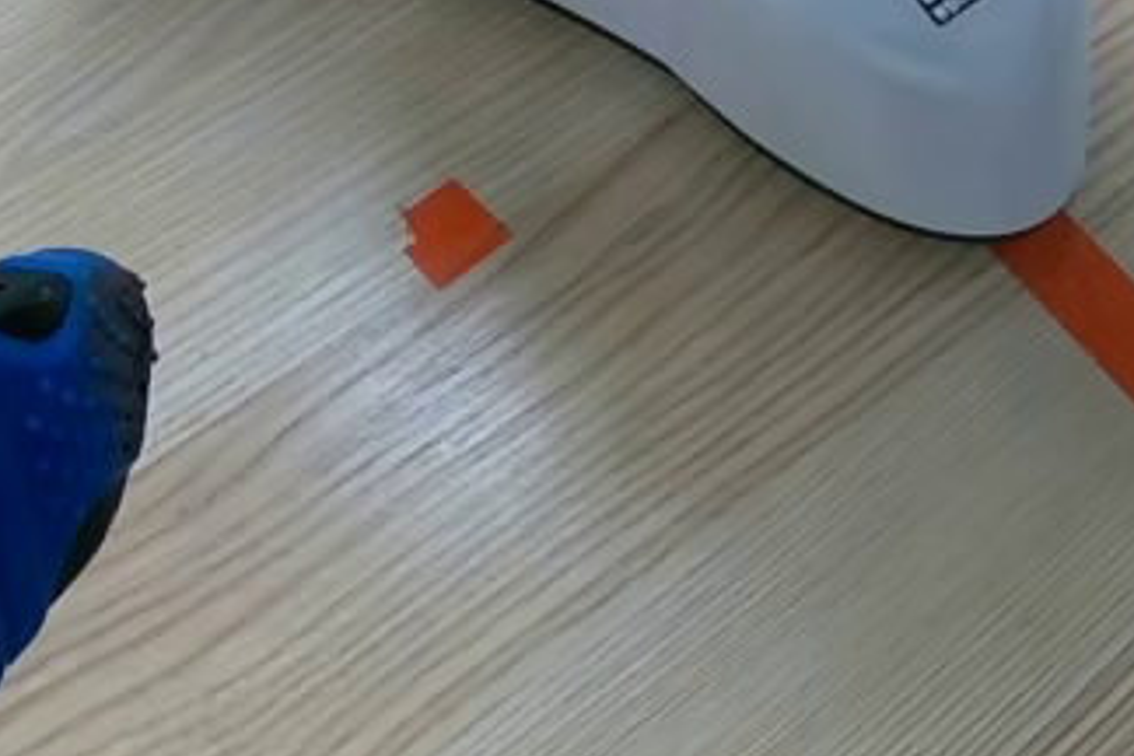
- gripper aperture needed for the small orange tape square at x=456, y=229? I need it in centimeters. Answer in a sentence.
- To fit around the small orange tape square at x=456, y=229, the fingers should spread 1.9 centimeters.
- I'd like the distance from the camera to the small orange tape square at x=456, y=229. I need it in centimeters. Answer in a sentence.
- From the lens, the small orange tape square at x=456, y=229 is about 29.5 centimeters away.
